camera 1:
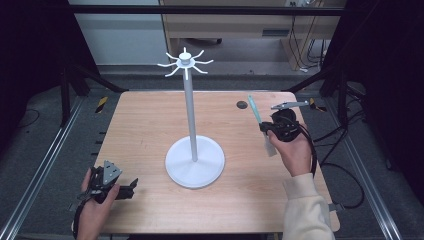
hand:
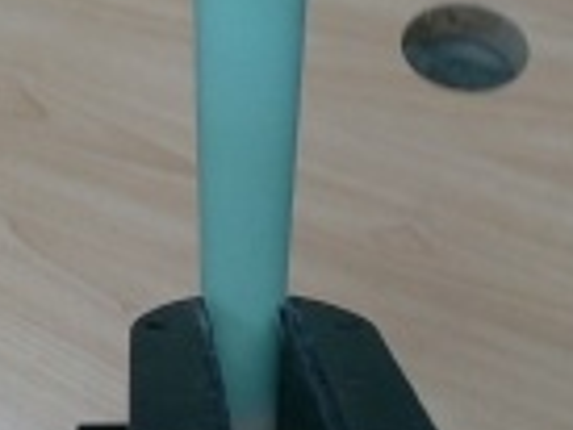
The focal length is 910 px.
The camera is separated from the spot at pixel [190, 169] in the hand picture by 0.339 meters.
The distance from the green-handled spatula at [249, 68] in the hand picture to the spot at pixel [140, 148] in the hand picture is 0.261 meters.
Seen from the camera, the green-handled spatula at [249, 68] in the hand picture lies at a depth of 0.088 meters.
